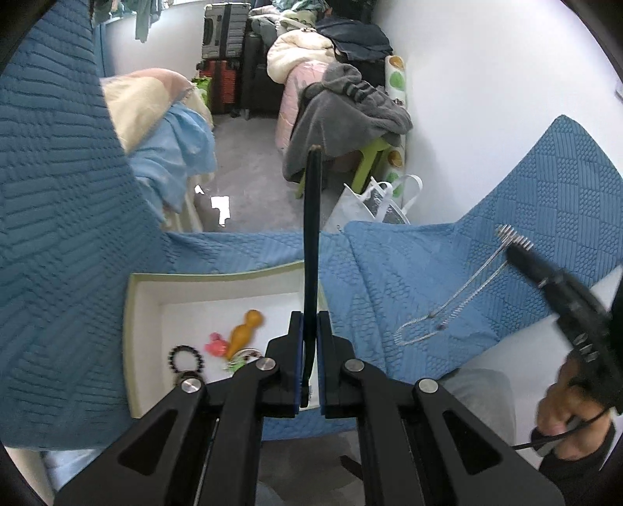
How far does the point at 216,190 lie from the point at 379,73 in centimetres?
95.1

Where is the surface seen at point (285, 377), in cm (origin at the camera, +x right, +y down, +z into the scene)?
(-0.8, 4.3, 7.6)

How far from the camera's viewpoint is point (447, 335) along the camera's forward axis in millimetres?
413

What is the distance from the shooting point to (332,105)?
0.699 meters

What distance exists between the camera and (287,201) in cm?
107.0

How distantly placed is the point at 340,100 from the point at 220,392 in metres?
0.851

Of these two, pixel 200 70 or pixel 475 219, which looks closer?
pixel 475 219

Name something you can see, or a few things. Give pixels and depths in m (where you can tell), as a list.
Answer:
- pink charm (216,345): 0.309 m
- orange gourd pendant (244,331): 0.324 m
- necklace (448,311)
- blue cloth (70,253)
- bed (156,129): 0.359 m
- open pale-green box (134,311): 0.227 m

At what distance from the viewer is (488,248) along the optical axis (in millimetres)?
487

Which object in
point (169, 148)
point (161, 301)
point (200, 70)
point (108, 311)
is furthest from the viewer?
point (200, 70)

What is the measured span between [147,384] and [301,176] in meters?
0.964

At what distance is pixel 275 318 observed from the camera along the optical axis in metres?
0.364

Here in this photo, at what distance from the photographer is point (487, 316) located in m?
0.468

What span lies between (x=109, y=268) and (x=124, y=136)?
0.701ft

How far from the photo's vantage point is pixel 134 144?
28.3cm

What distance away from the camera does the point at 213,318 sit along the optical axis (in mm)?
340

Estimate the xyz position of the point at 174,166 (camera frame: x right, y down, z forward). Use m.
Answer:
(-0.282, -0.187, 0.421)

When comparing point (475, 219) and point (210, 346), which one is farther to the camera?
point (475, 219)
